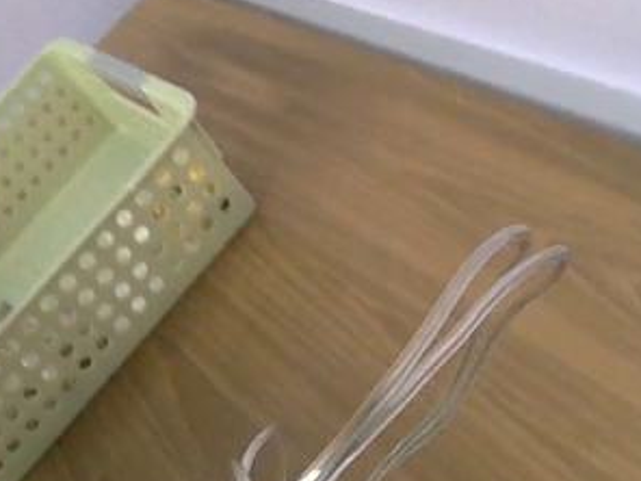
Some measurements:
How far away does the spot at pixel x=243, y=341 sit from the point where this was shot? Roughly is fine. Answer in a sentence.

The distance from the camera to the spot at pixel x=243, y=341 is 45 centimeters.

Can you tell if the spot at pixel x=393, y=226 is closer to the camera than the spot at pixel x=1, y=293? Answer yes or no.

Yes

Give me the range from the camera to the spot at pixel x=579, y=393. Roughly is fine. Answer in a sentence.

Measured from the camera, the spot at pixel x=579, y=393 is 34 centimeters away.

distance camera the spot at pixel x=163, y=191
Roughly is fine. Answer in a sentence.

The camera depth at the spot at pixel x=163, y=191 is 45 centimeters.

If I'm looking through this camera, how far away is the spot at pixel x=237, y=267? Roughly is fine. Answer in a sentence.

Along the camera's viewing axis, the spot at pixel x=237, y=267 is 48 centimeters out.

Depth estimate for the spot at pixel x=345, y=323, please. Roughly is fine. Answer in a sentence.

The camera depth at the spot at pixel x=345, y=323 is 42 centimeters.

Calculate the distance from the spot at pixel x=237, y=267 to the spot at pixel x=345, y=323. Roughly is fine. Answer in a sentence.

Measured point to point, the spot at pixel x=237, y=267 and the spot at pixel x=345, y=323 are 9 centimeters apart.

